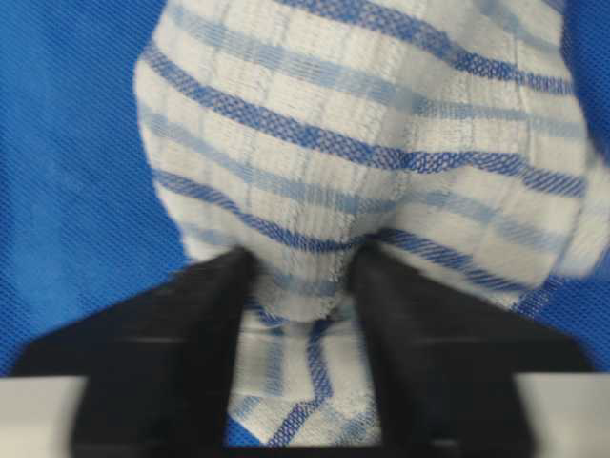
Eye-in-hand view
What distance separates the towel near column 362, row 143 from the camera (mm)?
122
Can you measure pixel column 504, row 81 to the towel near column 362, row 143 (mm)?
38
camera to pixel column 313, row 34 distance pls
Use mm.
119
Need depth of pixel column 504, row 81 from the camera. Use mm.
136
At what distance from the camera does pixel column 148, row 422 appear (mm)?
79
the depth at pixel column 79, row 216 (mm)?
181
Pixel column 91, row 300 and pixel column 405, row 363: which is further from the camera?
pixel column 91, row 300
